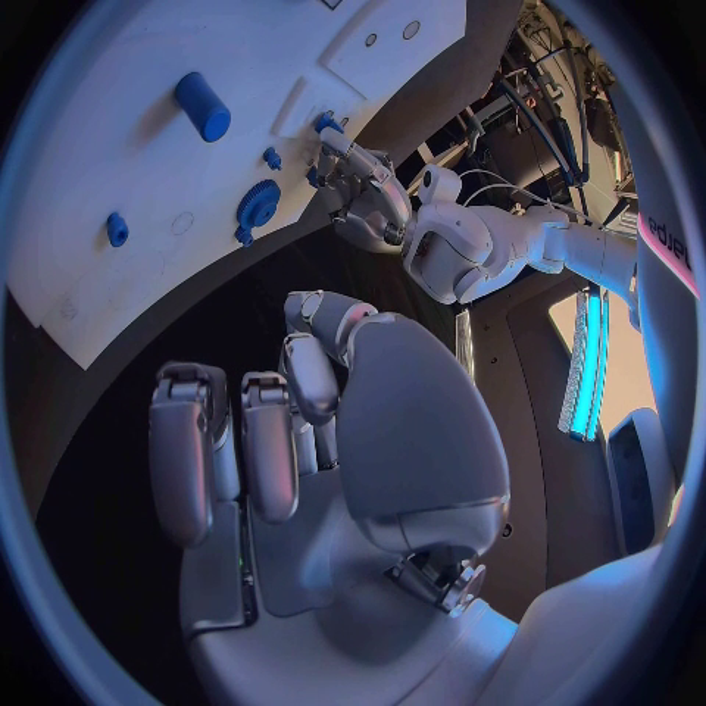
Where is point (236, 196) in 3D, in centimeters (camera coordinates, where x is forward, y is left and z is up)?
(17.0, 12.2, 13.7)

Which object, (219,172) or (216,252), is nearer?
(219,172)

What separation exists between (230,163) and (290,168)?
0.326 ft

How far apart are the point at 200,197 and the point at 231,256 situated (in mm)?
148

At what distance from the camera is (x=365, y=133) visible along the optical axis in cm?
25.5

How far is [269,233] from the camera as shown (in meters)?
0.317

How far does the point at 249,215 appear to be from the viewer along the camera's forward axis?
201 millimetres

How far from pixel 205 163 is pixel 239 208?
0.085m

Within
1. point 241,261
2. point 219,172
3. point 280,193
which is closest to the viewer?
point 219,172

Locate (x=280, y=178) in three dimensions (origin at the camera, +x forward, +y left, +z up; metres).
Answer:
(0.208, 0.087, 0.179)

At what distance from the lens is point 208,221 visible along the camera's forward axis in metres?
0.162

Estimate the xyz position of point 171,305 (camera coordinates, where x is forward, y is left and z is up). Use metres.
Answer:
(0.206, 0.244, 0.052)

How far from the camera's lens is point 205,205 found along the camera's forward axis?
0.141 m

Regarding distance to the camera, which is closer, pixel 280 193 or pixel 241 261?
pixel 280 193

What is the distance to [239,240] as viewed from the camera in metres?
0.225

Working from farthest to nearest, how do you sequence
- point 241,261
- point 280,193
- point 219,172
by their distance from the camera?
1. point 241,261
2. point 280,193
3. point 219,172

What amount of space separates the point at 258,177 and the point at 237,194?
2.8 centimetres

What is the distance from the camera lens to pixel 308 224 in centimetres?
43.5

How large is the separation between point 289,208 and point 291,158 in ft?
0.370

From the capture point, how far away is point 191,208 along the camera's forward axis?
12.8cm

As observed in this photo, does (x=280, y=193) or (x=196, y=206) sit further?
(x=280, y=193)

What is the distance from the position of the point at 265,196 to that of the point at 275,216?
9.4 cm

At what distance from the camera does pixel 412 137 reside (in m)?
0.402
